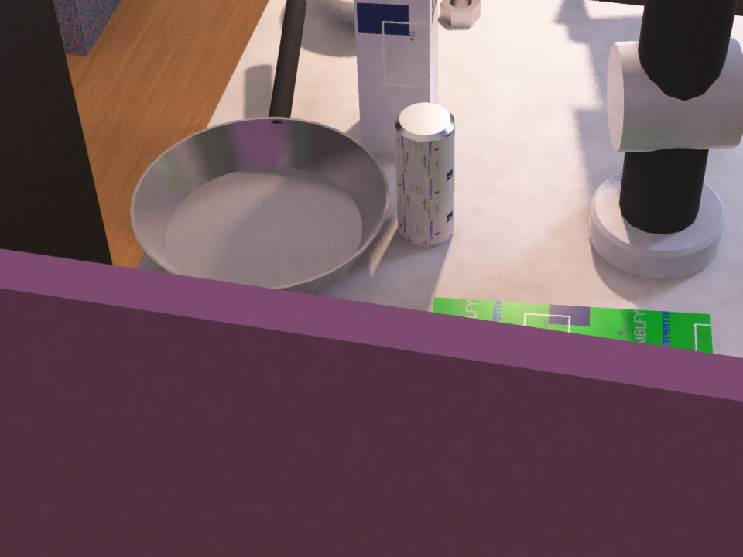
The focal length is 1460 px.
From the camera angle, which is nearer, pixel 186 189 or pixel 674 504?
pixel 674 504

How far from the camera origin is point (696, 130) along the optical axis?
1.214 m

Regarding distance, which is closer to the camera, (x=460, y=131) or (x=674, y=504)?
(x=674, y=504)

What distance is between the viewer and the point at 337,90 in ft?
5.033

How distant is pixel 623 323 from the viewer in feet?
4.133

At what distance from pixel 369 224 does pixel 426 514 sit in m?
0.790

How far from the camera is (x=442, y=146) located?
1.279 meters

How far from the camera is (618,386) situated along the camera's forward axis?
507 millimetres

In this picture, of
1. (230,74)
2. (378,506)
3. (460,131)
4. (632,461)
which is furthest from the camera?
(230,74)

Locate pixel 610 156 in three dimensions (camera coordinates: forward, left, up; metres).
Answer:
(1.445, -0.236, 0.120)

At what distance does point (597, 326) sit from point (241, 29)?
194.4cm

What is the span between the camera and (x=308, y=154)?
1.435 m

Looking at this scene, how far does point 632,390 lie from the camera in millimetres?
506

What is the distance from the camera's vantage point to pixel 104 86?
293.8cm

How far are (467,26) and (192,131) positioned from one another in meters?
1.303

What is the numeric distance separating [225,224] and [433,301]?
230 millimetres

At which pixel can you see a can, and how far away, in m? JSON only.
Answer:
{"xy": [425, 173], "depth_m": 1.295}

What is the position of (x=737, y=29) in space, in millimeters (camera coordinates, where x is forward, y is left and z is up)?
(1585, -396, 270)

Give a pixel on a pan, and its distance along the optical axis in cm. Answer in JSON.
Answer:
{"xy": [263, 195], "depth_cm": 141.6}
